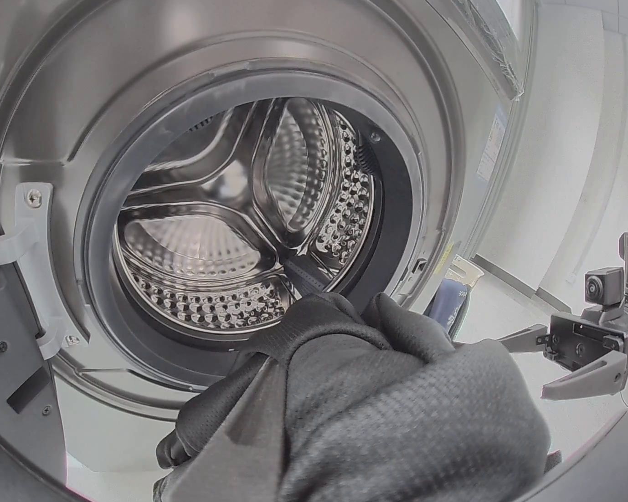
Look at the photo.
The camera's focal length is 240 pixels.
### distance the surface at (437, 135) and the surface at (299, 13)
Estimated: 17.3 centimeters.

### In terms of distance to the camera, which is greater: the surface at (299, 13) or the surface at (170, 390)?
It's the surface at (170, 390).

### what is distance of the surface at (479, 328) to the camera
113.7 centimeters, roughly.

### Which lies at the greater depth: the surface at (437, 135) or the surface at (213, 363)?
Probably the surface at (213, 363).

### Checking: how far is the surface at (230, 222) from my camera right now?
The camera is 44.6 centimeters from the surface at (230, 222).

### Say the depth of the surface at (424, 170).
Roughly 21.6 centimeters.

### Measure the straight-line distance from the surface at (424, 170) to the surface at (170, 390).
My estimate is 33.7 centimeters.

